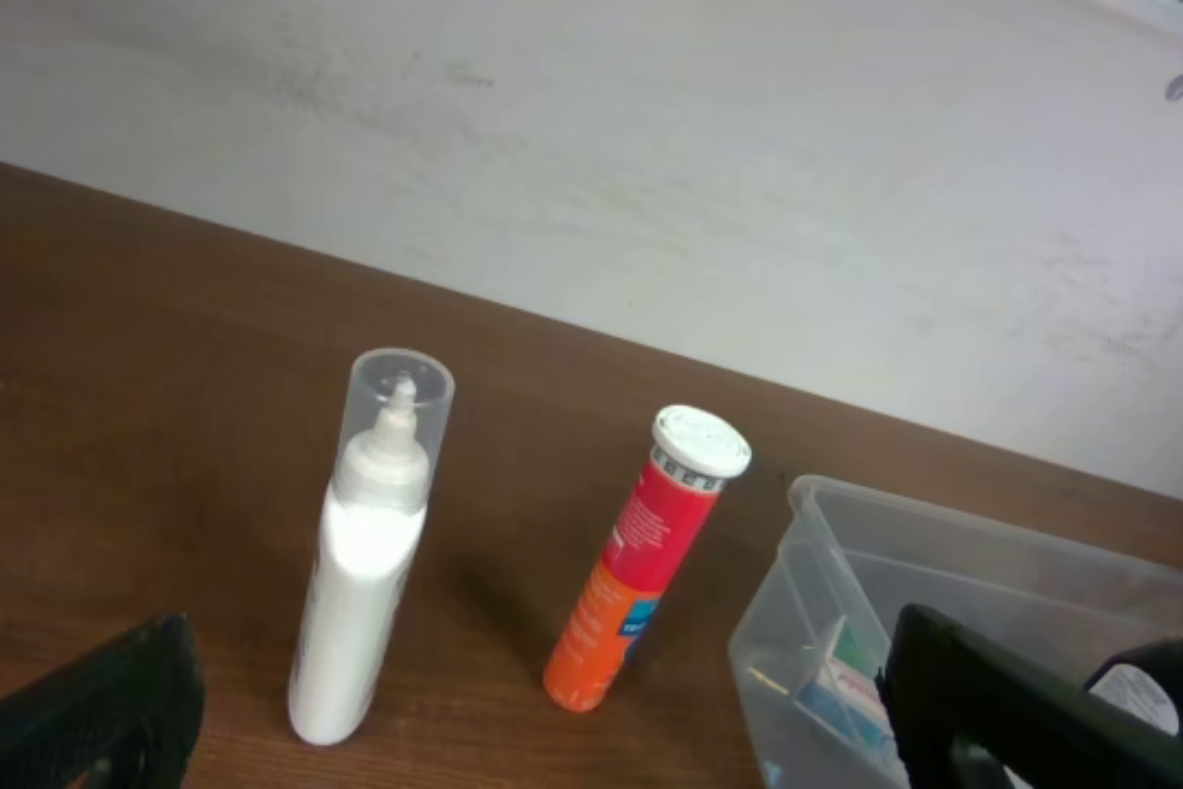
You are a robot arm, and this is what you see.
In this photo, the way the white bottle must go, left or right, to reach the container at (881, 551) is right.
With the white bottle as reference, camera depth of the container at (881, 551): farther.
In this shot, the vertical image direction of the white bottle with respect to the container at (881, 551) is up.
